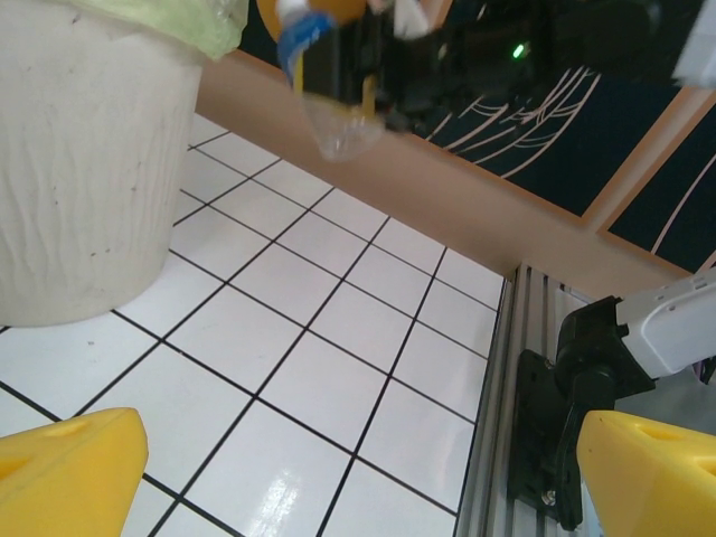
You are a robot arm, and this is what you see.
I'd like the distance from the camera to the crinkled yellow-green liner at pixel [179, 18]. I need it in cm.
Answer: 26.0 centimetres
So how far away from us is the spot at pixel [672, 521] in this picture? I need it in cm.
Answer: 6.8 centimetres
What distance is the spot at pixel [380, 229] from the camera at? I need it in cm.
Answer: 65.9 centimetres
How far away does the spot at pixel [269, 344] sit from the point where this was shot? I need it in cm.
Answer: 43.5 centimetres
Can you measure the spot at pixel [535, 382] to the crinkled yellow-green liner at pixel [179, 18]? I need it in cm.
Answer: 48.4 centimetres
Check if the spot at pixel [535, 382] is closer to camera than the spot at pixel [487, 30].
Answer: nope
I need to know: is the spot at pixel [604, 197] nearer the camera than the spot at pixel [150, 407] is?
Answer: nope
